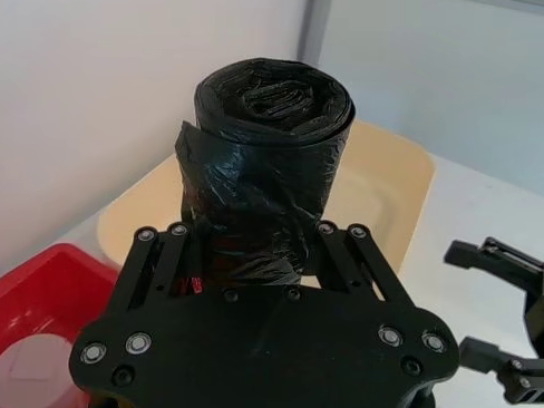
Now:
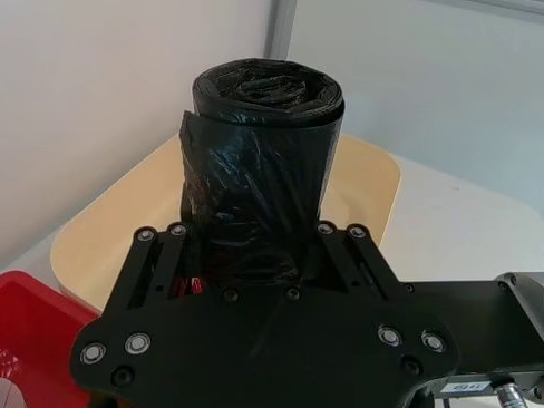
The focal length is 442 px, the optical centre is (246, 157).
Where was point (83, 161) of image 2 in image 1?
[124, 147]
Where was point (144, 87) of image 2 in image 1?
[183, 79]
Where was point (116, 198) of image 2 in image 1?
[157, 182]
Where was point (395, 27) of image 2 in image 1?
[430, 25]
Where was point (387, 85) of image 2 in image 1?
[420, 83]
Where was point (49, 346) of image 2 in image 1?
[94, 314]
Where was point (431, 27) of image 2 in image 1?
[467, 25]
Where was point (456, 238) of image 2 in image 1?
[488, 234]
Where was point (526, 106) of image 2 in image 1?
out of view
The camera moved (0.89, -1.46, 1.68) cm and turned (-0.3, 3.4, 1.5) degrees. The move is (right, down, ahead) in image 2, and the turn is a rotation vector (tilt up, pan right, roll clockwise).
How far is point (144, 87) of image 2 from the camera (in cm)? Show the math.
Match in image 1: (183, 79)
Lens distortion: small
Corrected for the turn = (183, 79) rotated by (0.3, -3.4, -1.5) degrees = (154, 78)
Shift in x = 154 - 144 = 10 px
Pixels from centre = 154 - 246 = -92 px
Depth = (focal length * move right - pixels from centre * move ahead) / shift = (442 * 0.89 - (-92) * 1.68) / 10 = (393.38 - (-154.56)) / 10 = 547.94 / 10 = 54.8 cm
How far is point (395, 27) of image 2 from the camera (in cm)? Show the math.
Match in image 1: (430, 25)
Lens distortion: small
Corrected for the turn = (430, 25) rotated by (0.3, -3.4, -1.5) degrees = (397, 21)
Shift in y = 21 - 27 = -6 px, too small to triangulate
Estimated depth: about 74.7 cm
